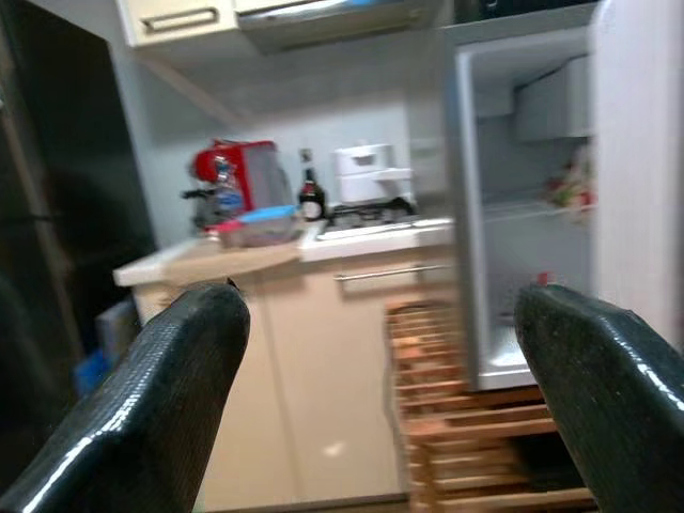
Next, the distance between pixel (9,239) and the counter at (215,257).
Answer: 420 millimeters.
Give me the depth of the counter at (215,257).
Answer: 987 millimeters.
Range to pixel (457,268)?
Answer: 611 millimeters.
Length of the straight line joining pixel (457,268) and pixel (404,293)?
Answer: 396 millimeters.
